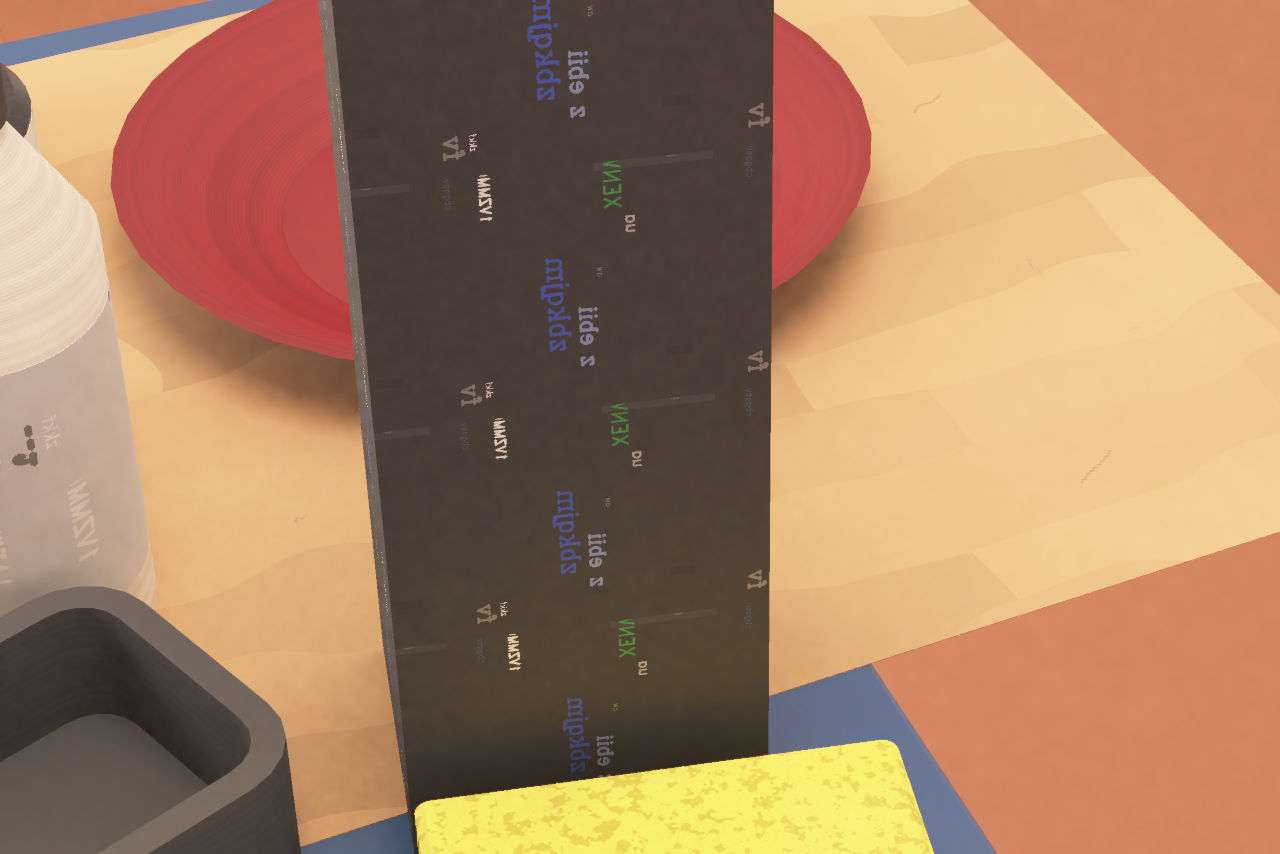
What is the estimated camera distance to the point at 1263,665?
1.925 metres

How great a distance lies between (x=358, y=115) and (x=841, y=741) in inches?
8.14

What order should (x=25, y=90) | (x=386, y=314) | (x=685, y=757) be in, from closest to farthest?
1. (x=386, y=314)
2. (x=685, y=757)
3. (x=25, y=90)

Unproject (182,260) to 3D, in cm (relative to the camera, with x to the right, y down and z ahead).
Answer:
(-11.6, -4.2, 76.1)

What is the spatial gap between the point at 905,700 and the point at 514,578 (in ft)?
4.436

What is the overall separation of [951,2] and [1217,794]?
1038mm

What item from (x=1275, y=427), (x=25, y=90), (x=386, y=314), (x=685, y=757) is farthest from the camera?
(x=25, y=90)

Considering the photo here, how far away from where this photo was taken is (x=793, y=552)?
27.45 inches

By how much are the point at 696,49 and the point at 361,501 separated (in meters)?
0.233

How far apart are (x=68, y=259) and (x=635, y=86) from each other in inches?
6.22

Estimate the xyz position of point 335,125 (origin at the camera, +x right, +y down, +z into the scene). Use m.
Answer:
(-0.057, -0.056, 0.557)

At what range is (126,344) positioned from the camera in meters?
0.767

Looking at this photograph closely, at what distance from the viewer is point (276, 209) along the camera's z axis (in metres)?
0.806

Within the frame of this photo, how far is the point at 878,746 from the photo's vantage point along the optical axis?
1.963 ft

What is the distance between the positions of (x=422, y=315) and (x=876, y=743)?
0.447 ft

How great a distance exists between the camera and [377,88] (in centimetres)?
50.5

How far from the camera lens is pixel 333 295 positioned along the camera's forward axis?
0.775m

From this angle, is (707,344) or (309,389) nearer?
(707,344)

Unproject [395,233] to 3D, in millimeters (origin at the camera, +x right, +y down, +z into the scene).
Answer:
(-43, -34, 523)

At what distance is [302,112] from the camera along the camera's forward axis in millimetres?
837

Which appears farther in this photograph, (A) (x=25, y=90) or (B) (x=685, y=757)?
(A) (x=25, y=90)

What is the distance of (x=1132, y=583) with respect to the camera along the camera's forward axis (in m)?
1.991
